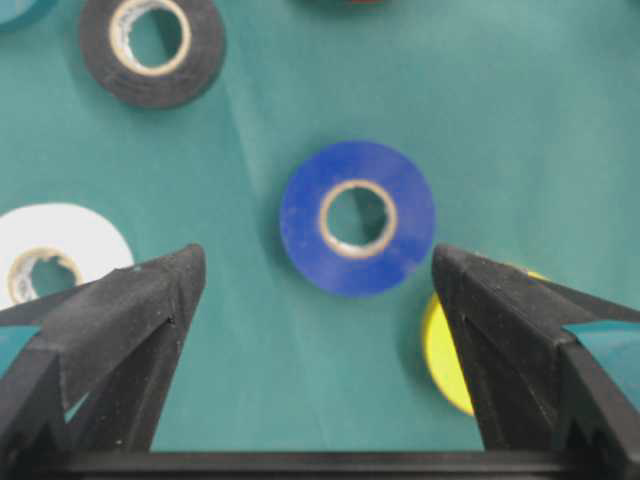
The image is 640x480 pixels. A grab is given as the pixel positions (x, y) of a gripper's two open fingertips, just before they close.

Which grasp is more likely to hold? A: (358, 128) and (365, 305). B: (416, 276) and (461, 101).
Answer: A

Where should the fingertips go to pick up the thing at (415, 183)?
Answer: [[297, 285], [415, 148]]

